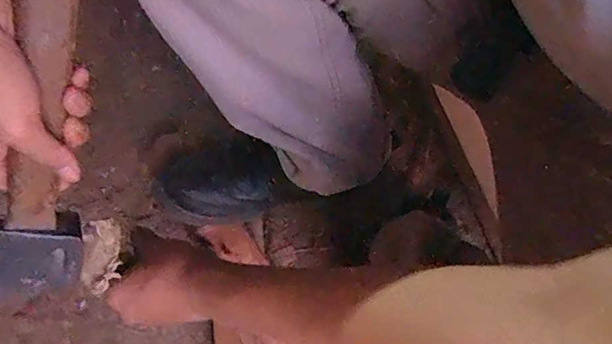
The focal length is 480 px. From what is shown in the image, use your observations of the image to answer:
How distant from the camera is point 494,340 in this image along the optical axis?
22.1 cm

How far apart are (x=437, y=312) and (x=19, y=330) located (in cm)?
61.7

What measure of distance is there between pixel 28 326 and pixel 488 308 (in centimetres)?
63.2

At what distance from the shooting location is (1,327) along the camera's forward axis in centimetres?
63.4

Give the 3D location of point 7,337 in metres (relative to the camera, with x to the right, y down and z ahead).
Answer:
(-0.405, 0.224, 0.632)

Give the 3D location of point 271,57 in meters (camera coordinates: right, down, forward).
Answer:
(-0.030, -0.097, 0.406)

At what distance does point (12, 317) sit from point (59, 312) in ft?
0.209

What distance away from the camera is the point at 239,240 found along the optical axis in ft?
1.939

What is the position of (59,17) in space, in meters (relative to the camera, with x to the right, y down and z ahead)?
(-0.153, -0.096, 0.290)

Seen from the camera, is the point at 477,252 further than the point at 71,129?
Yes

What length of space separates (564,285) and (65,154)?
294 mm

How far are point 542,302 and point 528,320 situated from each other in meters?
0.011

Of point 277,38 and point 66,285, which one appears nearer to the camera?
point 277,38

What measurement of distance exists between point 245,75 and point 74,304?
1.443 ft

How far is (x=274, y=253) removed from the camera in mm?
668

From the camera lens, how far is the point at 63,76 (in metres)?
0.308

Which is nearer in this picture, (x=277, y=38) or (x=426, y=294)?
(x=426, y=294)

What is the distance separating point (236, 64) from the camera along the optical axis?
1.354 ft

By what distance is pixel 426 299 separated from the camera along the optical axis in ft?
0.835

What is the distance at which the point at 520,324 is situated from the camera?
218 mm

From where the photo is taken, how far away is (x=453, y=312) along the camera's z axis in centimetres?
24.2

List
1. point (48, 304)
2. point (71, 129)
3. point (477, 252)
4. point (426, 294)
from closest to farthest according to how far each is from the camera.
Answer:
point (426, 294)
point (71, 129)
point (477, 252)
point (48, 304)

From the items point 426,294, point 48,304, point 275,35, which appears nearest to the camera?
point 426,294
